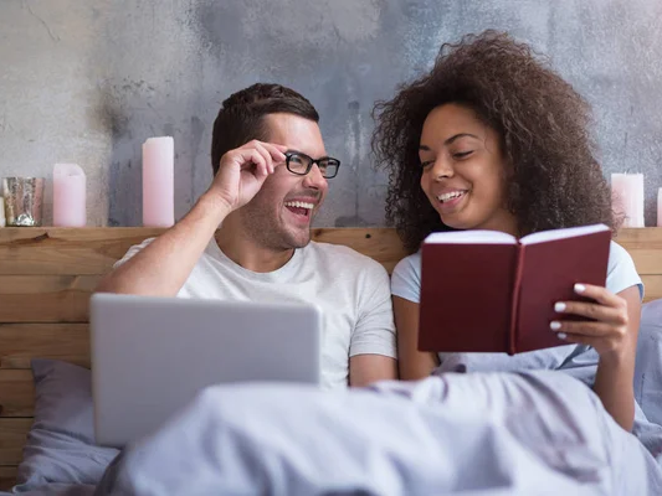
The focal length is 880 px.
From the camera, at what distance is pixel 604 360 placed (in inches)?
65.9

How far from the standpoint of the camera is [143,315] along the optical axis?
131cm

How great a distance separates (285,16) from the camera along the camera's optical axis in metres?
2.39

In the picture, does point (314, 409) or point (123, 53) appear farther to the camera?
point (123, 53)

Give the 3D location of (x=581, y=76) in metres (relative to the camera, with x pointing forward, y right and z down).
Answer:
(2.47, 0.70, -0.48)

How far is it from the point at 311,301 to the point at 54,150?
87cm

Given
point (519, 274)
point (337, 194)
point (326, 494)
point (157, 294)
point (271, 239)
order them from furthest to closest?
1. point (337, 194)
2. point (271, 239)
3. point (157, 294)
4. point (519, 274)
5. point (326, 494)

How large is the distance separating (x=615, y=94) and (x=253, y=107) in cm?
105

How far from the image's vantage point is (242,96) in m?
2.17

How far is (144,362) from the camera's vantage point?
1320 millimetres

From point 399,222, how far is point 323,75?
47cm

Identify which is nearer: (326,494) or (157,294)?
(326,494)

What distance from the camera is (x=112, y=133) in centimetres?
236

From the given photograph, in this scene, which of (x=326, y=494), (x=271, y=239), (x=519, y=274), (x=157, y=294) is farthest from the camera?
(x=271, y=239)

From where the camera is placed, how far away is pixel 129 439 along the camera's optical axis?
1331mm

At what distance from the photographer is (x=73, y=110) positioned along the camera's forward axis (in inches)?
92.5

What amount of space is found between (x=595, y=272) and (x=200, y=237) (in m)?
0.80

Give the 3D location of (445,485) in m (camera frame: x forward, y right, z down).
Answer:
(1.00, 0.13, 0.27)

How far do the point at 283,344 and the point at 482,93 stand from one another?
100 centimetres

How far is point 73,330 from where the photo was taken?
219cm

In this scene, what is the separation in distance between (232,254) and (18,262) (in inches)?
22.0

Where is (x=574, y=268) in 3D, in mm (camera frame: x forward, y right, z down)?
(1504, 415, 35)

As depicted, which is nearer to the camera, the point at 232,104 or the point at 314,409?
the point at 314,409
